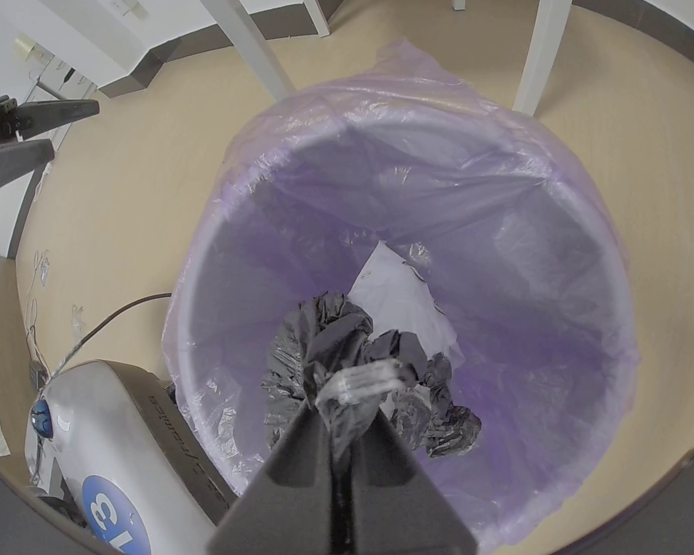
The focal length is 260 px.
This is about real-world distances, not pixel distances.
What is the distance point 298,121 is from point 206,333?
0.443ft

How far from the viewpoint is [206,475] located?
0.599 ft

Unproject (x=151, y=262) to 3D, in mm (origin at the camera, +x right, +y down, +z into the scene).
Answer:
(-442, -27, 498)

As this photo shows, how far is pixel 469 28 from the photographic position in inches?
14.40

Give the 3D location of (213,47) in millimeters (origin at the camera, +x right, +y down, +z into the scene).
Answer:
(-437, -744, 591)

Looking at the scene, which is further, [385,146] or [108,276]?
[108,276]

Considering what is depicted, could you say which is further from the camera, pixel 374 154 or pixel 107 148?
pixel 107 148

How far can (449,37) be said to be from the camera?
1.235 feet

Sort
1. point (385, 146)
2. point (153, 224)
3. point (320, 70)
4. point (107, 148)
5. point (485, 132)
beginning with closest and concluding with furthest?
1. point (485, 132)
2. point (385, 146)
3. point (320, 70)
4. point (153, 224)
5. point (107, 148)

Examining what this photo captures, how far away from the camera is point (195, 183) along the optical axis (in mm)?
494

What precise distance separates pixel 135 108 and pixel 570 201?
4.177 ft

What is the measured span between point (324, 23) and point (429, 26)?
24.0cm

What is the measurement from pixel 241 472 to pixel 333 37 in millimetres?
749

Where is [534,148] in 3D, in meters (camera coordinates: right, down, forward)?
(0.089, -0.058, 0.097)

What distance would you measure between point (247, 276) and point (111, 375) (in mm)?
203

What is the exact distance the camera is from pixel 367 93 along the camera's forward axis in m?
0.121

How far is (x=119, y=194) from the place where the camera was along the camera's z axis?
60.1 centimetres

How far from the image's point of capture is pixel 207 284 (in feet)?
0.467

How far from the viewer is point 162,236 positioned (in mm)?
498

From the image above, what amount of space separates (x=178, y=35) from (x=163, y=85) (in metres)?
0.197

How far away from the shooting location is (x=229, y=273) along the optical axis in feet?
0.495

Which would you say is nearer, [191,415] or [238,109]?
[191,415]

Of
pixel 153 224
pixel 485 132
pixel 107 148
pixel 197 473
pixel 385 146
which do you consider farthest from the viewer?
pixel 107 148
